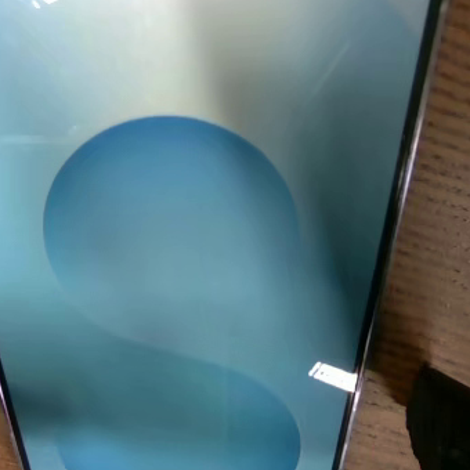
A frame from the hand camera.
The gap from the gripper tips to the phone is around 2.3 inches.
